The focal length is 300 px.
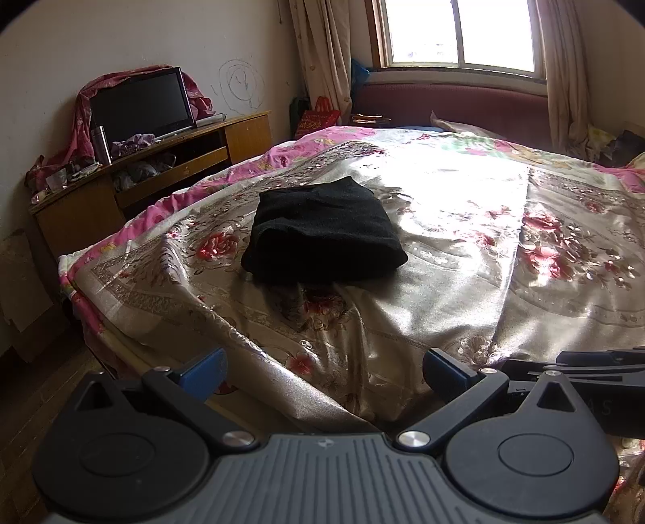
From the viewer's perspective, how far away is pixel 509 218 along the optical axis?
1.588ft

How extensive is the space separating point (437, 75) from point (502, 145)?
1316mm

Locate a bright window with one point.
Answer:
(460, 32)

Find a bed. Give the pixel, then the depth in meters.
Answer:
[443,282], 0.349 meters

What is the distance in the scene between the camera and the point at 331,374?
11.49 inches

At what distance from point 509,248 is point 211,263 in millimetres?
474

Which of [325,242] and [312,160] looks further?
[312,160]

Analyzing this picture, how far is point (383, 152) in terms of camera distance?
2.865 ft

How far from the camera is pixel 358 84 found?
2.103 m

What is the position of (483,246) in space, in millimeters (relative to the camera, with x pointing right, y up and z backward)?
(238, 50, -403)

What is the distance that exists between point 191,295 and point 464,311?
0.311 metres

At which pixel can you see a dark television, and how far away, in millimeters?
(141, 105), 1176 millimeters

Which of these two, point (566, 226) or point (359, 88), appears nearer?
point (566, 226)

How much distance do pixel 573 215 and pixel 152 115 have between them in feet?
6.025

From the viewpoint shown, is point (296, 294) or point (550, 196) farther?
point (550, 196)

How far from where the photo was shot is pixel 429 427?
64 mm

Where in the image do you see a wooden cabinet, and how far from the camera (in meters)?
(81, 210), 0.856 meters

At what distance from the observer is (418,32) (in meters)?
1.790

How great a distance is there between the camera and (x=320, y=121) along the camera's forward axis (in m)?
2.162

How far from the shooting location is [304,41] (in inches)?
76.19

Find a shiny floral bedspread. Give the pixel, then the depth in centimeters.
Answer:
(524, 250), 39.6 centimeters

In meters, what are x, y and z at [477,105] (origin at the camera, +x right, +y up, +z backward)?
(1.125, 1.275, -1.715)
